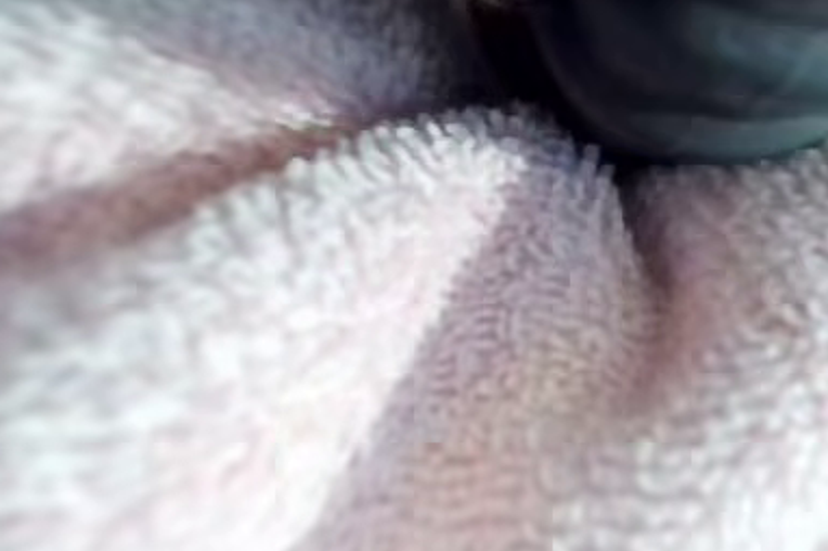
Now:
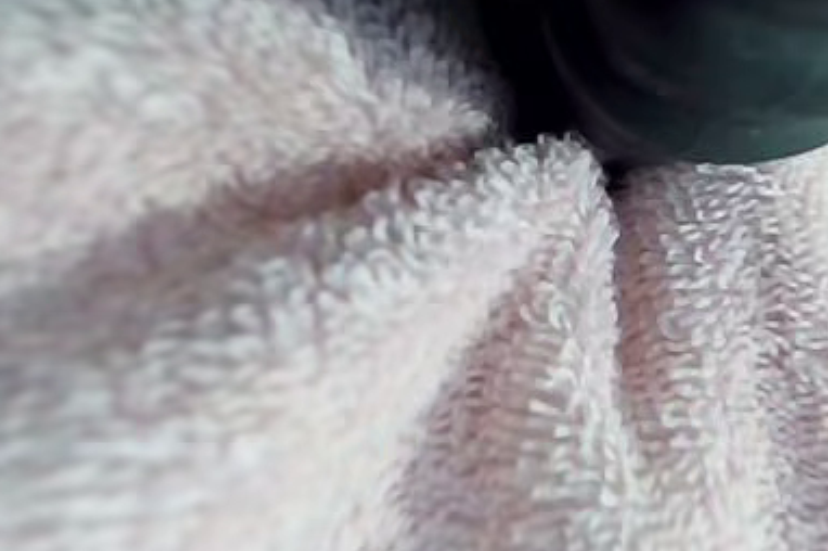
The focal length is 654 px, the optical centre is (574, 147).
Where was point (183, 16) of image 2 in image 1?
moved
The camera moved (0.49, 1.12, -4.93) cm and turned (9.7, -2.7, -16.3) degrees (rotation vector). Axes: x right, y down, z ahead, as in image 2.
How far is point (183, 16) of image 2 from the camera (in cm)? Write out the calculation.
Match in image 1: it moved, so can't triangulate
Depth ≈ 6.8 cm
